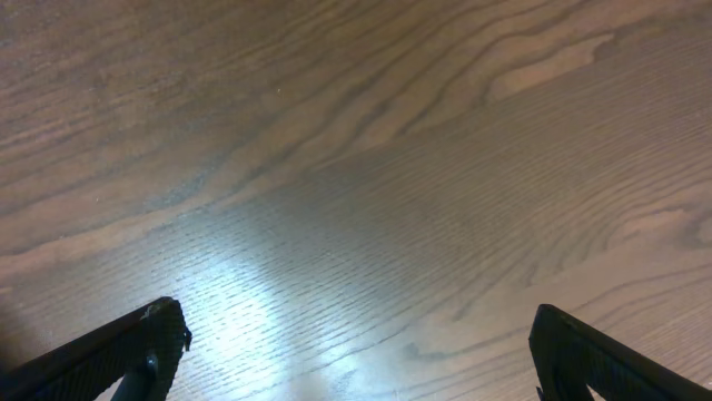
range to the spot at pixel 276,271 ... 28 cm.
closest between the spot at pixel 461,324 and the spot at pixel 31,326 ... The spot at pixel 31,326.
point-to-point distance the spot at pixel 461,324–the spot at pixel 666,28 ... 31 cm.
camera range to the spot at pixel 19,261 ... 24 cm.
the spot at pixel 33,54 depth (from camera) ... 21 cm.
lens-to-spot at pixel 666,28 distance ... 30 cm.
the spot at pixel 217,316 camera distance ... 28 cm.
